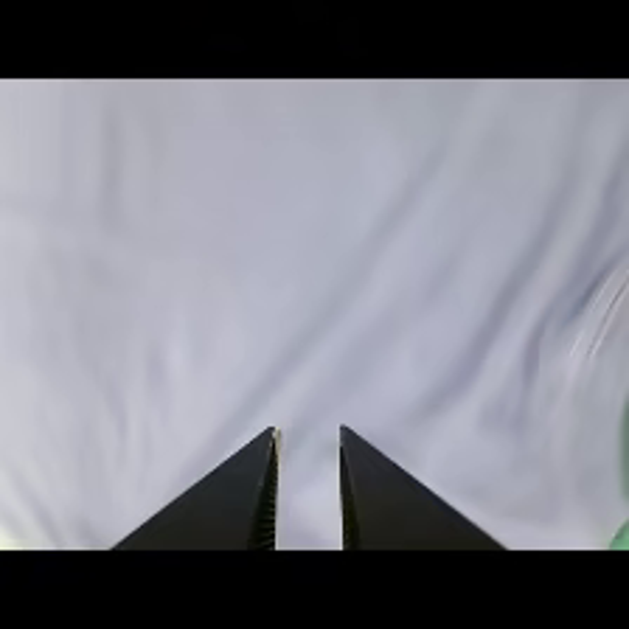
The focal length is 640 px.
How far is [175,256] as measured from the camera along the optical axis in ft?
1.156

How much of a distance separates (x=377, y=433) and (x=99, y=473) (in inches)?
7.38

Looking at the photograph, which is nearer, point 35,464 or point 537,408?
point 537,408

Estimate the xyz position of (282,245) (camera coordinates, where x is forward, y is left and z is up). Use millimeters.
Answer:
(329, -5, 53)

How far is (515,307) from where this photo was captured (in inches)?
11.69

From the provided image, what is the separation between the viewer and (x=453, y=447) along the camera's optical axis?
330 millimetres

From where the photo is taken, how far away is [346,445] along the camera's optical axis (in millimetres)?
154

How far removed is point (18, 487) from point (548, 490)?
1.074 ft

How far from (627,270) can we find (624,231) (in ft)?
0.055

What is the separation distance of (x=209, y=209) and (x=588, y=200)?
0.179 metres

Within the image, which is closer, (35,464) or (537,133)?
(537,133)

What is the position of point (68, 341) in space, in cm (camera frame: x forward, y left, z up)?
(39.5, 12.5, 0.5)

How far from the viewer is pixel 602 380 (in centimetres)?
29.3

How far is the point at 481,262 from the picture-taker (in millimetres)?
296

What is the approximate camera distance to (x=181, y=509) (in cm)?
11.8

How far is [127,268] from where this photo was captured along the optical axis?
366 millimetres

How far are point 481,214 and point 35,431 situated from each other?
0.303 meters

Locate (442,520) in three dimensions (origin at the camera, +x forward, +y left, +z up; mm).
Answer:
(111, -29, -30)

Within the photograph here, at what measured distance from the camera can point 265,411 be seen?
0.366 metres

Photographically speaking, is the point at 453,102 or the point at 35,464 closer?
the point at 453,102

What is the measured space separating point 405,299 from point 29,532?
304 mm
